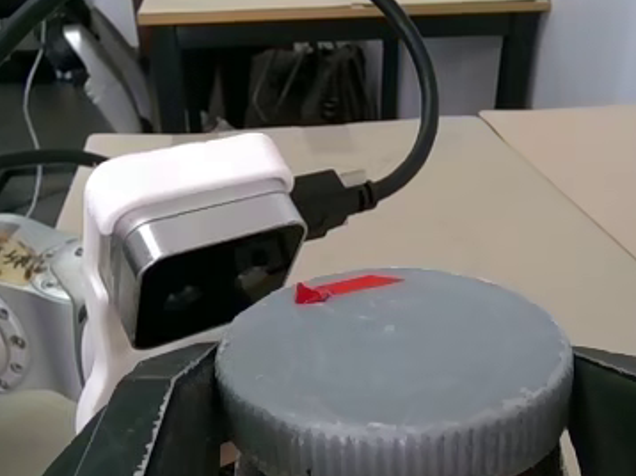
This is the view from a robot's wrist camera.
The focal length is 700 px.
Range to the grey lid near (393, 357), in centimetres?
About 9.3 cm from the camera.
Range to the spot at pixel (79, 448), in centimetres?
About 6.9 cm from the camera.
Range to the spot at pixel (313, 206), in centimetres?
About 18.0 cm from the camera.
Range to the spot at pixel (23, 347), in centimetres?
About 24.1 cm from the camera.
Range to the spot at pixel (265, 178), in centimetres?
About 15.6 cm from the camera.
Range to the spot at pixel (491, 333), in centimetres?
About 9.8 cm from the camera.
